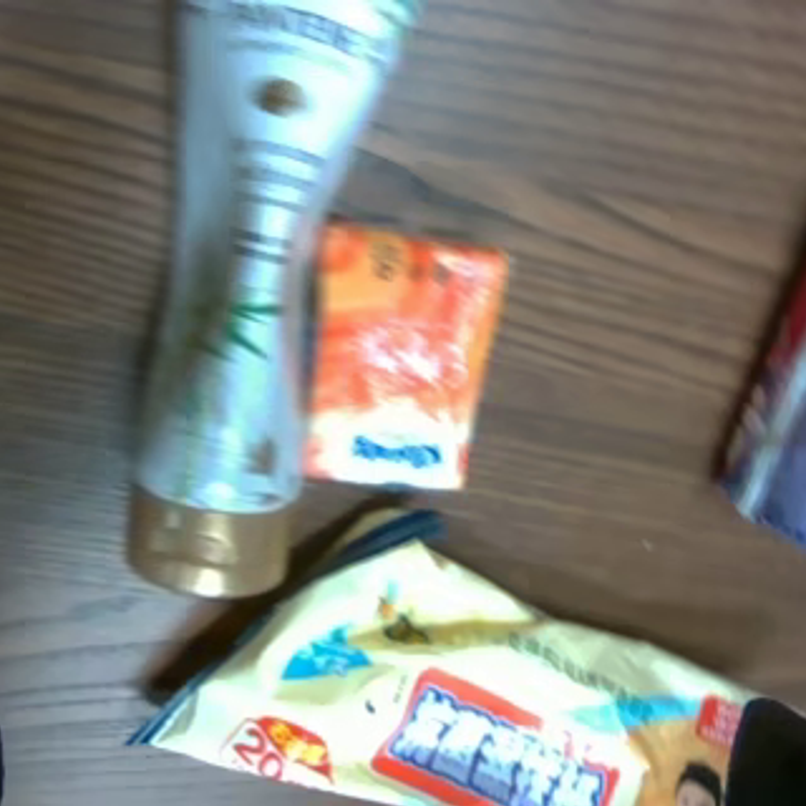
how far ahead along the gripper direction is the Pantene tube @ (283, 61) -> 0.131 meters
How should the TCP move, along its own three axes, to reach the snack bag @ (411, 290)? -> right by 0.017 meters, up by 0.014 meters and forward by 0.151 meters
alignment move for the Pantene tube @ (283, 61)? -> left by 0.014 meters and up by 0.071 meters
